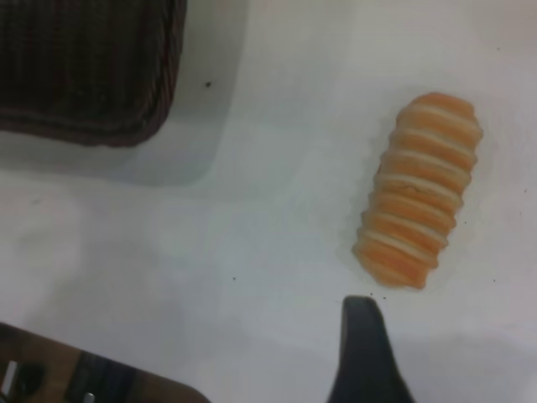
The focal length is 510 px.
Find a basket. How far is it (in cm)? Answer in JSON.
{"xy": [90, 66], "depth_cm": 44.7}
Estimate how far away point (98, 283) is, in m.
0.427
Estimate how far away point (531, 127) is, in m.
0.398
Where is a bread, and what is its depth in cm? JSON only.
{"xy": [422, 178], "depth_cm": 35.8}
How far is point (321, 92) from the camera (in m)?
0.437
